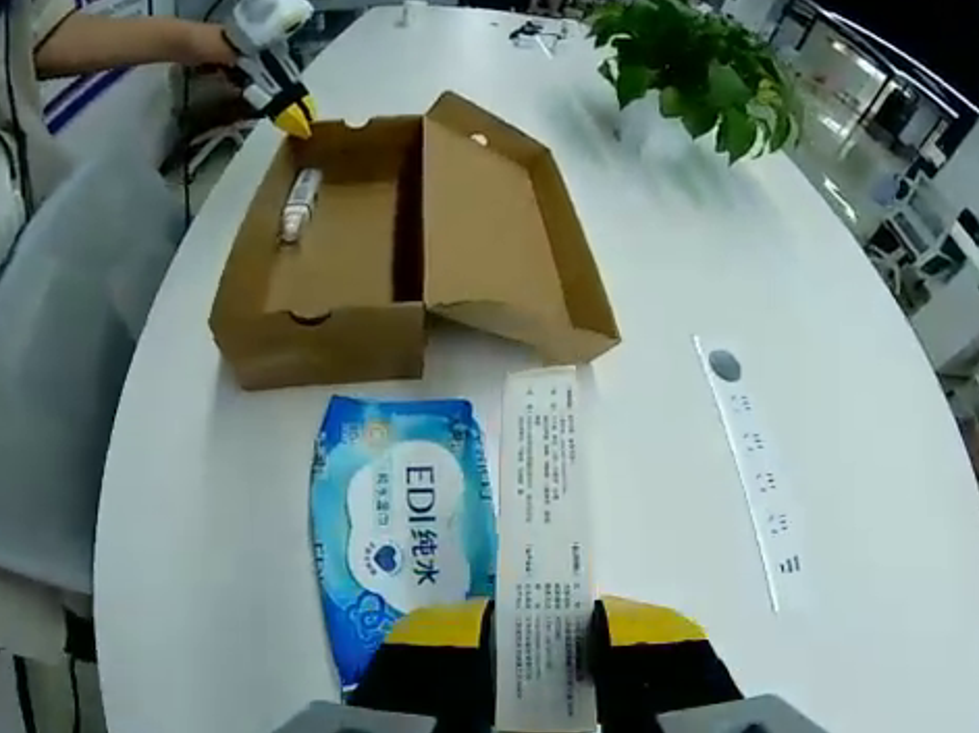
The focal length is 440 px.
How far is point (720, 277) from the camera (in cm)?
50.3
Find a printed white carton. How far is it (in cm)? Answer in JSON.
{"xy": [545, 545], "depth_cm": 11.9}
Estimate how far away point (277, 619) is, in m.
0.227
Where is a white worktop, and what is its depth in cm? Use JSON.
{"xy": [751, 293], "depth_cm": 50.5}
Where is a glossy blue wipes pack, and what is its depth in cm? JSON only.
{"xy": [385, 534], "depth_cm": 24.1}
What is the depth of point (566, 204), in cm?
42.4
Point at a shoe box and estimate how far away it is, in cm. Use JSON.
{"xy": [398, 241], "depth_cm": 40.1}
